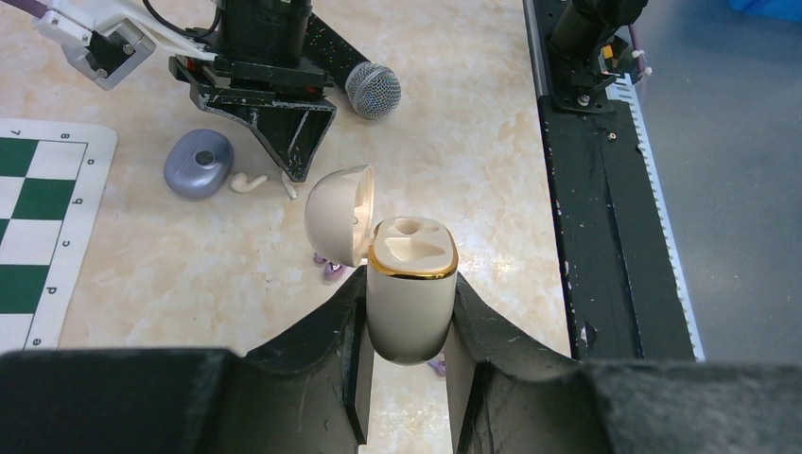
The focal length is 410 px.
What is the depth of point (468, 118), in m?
0.44
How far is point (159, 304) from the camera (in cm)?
31.4
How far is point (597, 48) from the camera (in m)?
0.47
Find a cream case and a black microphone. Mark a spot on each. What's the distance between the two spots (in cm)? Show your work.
Cream case: pixel (408, 248), depth ≈ 10.1 cm
Black microphone: pixel (363, 78), depth ≈ 37.8 cm
Gap in the image plane ≈ 14.9 cm
Depth gap = 37.8 - 10.1 = 27.7 cm
Total distance = sqrt(gap in the image plane^2 + depth gap^2) = sqrt(14.9^2 + 27.7^2) = 31.5 cm
